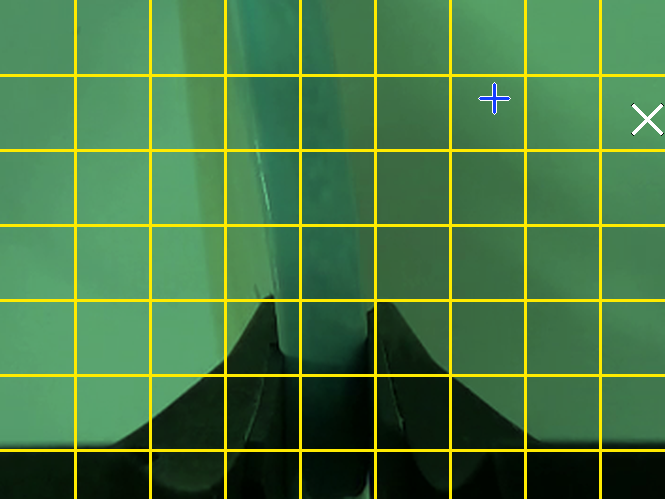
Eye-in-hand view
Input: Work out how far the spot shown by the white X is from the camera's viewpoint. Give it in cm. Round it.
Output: 23cm
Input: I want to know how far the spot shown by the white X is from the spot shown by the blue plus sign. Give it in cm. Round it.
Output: 5cm
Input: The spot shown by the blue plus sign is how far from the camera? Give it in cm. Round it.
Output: 27cm
